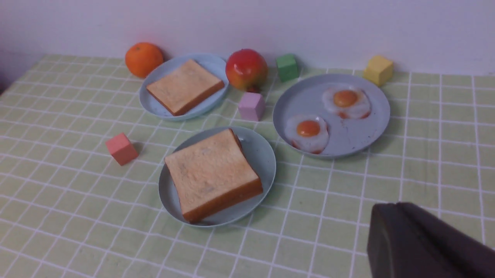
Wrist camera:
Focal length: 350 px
Which of the two gets the larger horizontal pixel coordinate, the toast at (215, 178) or the fried egg at (306, 127)? the fried egg
Suppose the toast and the fried egg at (306, 127) trade spots. Would the toast then be the one farther left in the image? no
Suppose another picture is butted against this photo's right edge. Is the plate at (354, 133) nearer that shared border than the opposite edge? yes
If the camera can't move and both are equally far away, which of the pink cube at (251, 103) or the toast would need a more telephoto setting to fill the picture? the pink cube
In a largest-first ranking, would it be wrong to place the pink cube at (251, 103) ahead of the toast? yes
